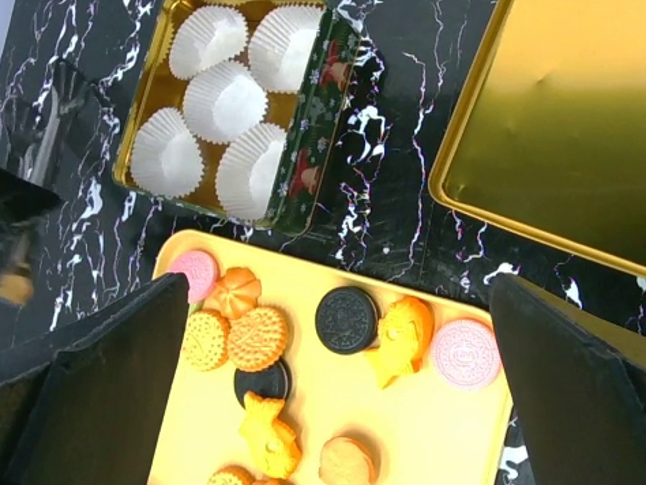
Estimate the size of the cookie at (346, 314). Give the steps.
Real span ≈ 4.6 cm
Opposite edges: (346, 286), (346, 354)
Span in pixels = 354 − 286 = 68 px
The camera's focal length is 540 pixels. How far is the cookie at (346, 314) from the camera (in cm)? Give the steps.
Distance = focal length × real span / span in pixels = 540 × 4.6 / 68 = 36.5 cm
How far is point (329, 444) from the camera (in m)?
0.354
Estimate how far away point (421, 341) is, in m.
0.336
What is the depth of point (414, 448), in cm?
34.0
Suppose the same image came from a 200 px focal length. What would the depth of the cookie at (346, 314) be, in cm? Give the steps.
Distance = focal length × real span / span in pixels = 200 × 4.6 / 68 = 13.5 cm
